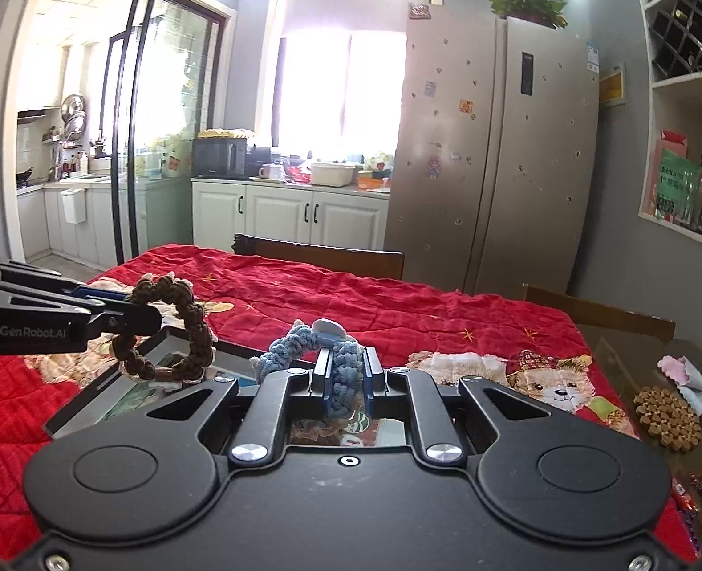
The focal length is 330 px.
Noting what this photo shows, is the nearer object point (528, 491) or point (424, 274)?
point (528, 491)

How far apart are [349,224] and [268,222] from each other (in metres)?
0.51

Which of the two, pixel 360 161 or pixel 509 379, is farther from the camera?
pixel 360 161

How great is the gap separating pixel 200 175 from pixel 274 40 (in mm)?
1175

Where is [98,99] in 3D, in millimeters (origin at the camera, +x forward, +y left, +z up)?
(2470, 2854, 2070)

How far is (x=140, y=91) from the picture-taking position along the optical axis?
4.616ft

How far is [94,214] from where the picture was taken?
2086 millimetres

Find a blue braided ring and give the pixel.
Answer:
[302,342]

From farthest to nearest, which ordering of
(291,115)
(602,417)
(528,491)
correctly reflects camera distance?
(291,115), (602,417), (528,491)

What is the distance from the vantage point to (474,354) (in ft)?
1.43

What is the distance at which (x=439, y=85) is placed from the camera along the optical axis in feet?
3.84

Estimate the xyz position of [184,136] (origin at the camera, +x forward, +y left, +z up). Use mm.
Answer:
(1967, 1184, 1047)

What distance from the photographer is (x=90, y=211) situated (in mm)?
2097

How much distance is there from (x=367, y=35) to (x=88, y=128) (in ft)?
10.55

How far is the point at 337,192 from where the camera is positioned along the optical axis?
1808 millimetres

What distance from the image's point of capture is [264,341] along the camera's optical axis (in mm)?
436

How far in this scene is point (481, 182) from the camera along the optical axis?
50.34 inches

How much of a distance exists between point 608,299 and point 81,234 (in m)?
3.69
